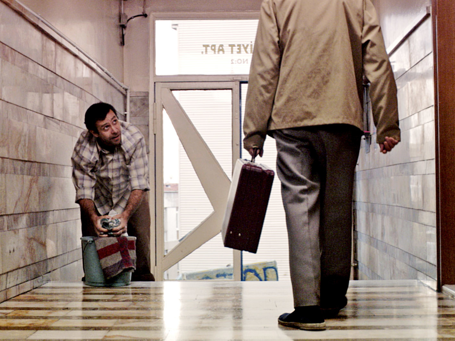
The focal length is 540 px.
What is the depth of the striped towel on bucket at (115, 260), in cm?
286.7
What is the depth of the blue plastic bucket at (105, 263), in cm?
289.5
